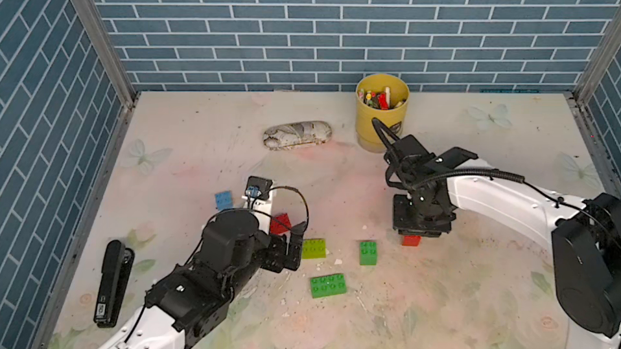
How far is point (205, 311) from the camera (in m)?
0.570
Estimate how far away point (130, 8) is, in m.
1.075
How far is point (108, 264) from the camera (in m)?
0.888
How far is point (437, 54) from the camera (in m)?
1.177
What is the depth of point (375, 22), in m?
1.104
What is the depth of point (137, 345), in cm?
51.4
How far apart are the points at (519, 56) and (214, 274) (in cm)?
92.2
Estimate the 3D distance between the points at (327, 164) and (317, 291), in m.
0.309
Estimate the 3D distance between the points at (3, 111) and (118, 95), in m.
0.432
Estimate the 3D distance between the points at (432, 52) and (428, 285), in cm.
56.0
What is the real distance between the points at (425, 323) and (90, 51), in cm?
93.8
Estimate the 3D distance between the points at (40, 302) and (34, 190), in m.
0.221
